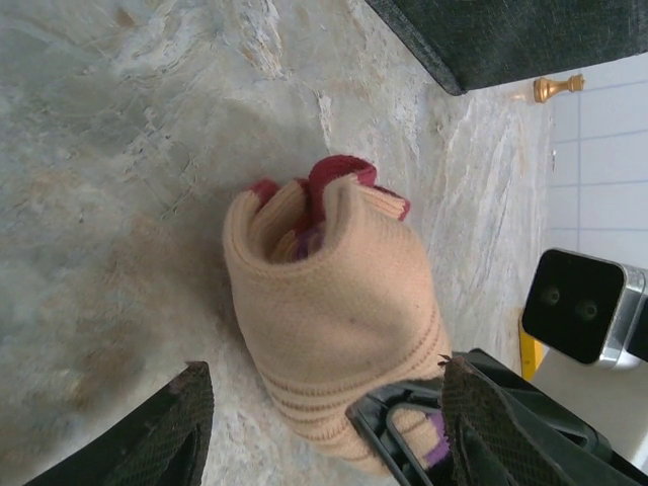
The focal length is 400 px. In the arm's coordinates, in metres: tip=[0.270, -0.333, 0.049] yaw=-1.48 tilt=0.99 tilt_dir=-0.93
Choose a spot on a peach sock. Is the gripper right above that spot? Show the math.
Peach sock: at (335, 294)
Going straight down, the gripper lands at: (274, 366)
Error right in the picture ≈ 0.001 m
Error up in the picture ≈ 0.021 m
Picture right, in the arm's axes = (cos(yaw), sin(yaw)) = (cos(-1.48), sin(-1.48)) = (0.091, -0.996)
Picture up, in the arm's axes = (-sin(yaw), cos(yaw)) = (0.996, 0.091)
Move = error right · picture right + error up · picture up = 0.001 · (0.091, -0.996) + 0.021 · (0.996, 0.091) = (0.021, 0.001) m
Target = tip + move = (0.270, -0.333) + (0.021, 0.001) = (0.291, -0.332) m
Distance to move = √(0.021² + 0.001²) = 0.021 m
Lined up (within 0.02 m)? 0.021 ≥ 0.02, so no
